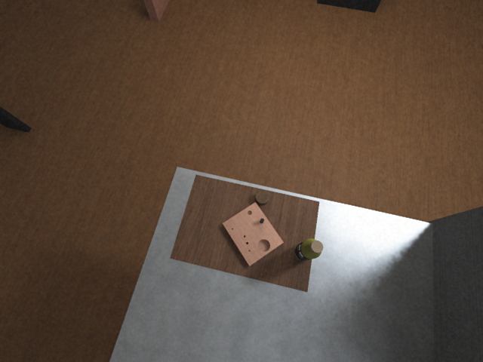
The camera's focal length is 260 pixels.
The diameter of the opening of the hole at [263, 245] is 0.04 meters.
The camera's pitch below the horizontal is 70°.
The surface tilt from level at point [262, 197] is 0°.
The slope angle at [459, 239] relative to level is 90°.
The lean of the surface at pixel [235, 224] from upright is 89°.
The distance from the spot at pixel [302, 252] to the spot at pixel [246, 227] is 0.19 meters.
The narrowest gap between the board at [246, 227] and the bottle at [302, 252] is 0.04 meters.
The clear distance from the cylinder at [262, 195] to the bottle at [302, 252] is 0.16 meters.
